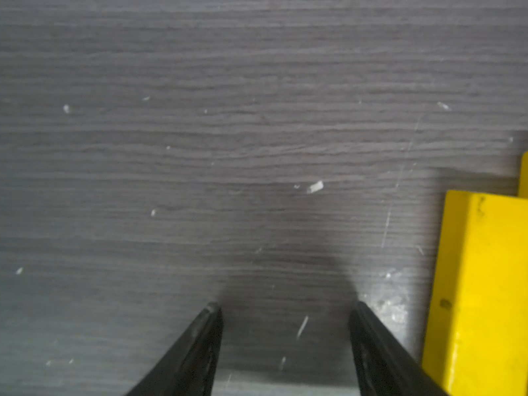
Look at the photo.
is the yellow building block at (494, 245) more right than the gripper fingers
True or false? true
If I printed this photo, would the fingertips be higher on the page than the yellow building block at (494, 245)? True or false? false
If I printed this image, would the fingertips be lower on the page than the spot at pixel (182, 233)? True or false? true
